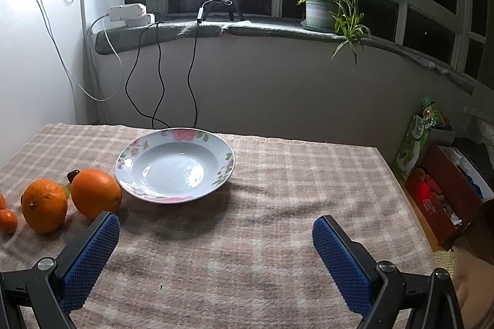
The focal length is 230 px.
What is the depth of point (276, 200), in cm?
31.6
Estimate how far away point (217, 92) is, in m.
0.702
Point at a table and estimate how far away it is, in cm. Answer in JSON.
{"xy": [250, 288], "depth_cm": 20.7}
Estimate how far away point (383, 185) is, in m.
0.328
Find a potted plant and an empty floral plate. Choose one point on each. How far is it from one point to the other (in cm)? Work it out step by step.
Potted plant: at (320, 10), depth ≈ 56.6 cm
Empty floral plate: at (136, 152), depth ≈ 37.0 cm
Offset across the image ≈ 62.0 cm
Depth offset = 56.6 - 37.0 = 19.6 cm
Straight-line distance = √(offset across the image² + depth offset²) = √(62.0² + 19.6²) = 65.0 cm
